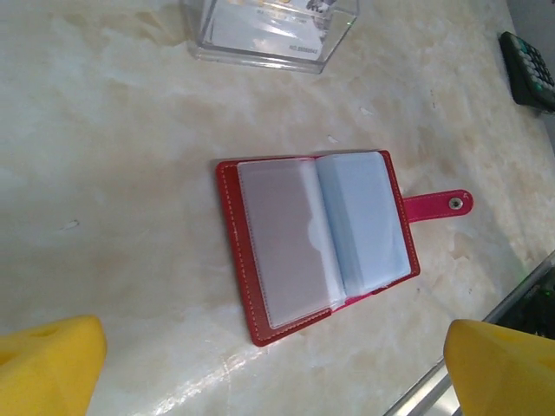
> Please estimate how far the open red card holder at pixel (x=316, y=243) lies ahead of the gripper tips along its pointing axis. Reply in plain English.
The along-axis distance from the fingertips to the open red card holder at pixel (x=316, y=243) works out to 114 mm.
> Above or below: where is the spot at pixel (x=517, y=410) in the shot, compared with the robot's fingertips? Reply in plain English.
The spot at pixel (x=517, y=410) appears below the robot's fingertips in the shot.
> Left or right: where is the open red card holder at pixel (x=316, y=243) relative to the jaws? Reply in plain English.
The open red card holder at pixel (x=316, y=243) is positioned to the gripper's right.
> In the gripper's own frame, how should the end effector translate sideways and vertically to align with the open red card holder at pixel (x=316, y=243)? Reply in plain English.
Aligning the claw with the open red card holder at pixel (x=316, y=243) in the gripper frame takes 27 mm to the right and 41 mm down.
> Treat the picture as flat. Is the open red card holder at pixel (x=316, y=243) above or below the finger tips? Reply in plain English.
In the picture, the open red card holder at pixel (x=316, y=243) is above the finger tips.
